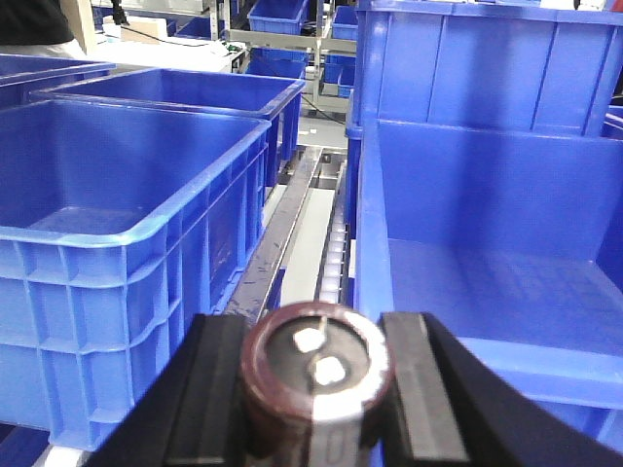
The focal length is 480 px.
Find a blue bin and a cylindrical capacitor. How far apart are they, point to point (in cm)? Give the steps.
Blue bin: pixel (83, 318), depth ≈ 29.9 cm
Cylindrical capacitor: pixel (318, 370), depth ≈ 8.1 cm
Offset across the image ≈ 14.7 cm
Depth offset = 29.9 − 8.1 = 21.8 cm
Distance = √(offset across the image² + depth offset²) = √(14.7² + 21.8²) = 26.3 cm
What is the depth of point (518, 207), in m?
0.63
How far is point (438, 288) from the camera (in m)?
0.57
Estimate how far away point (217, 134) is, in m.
0.66
